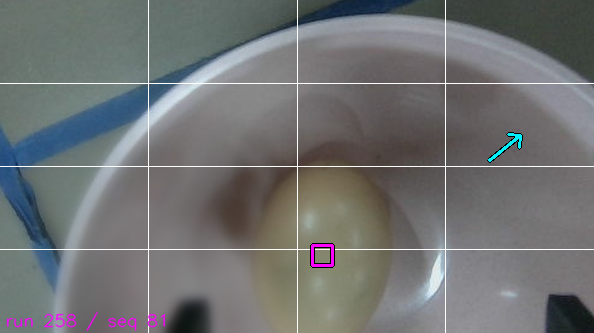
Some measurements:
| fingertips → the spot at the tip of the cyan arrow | 7.0 centimetres |
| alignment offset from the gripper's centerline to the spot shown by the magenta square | left by 1.5 centimetres and up by 1.6 centimetres |
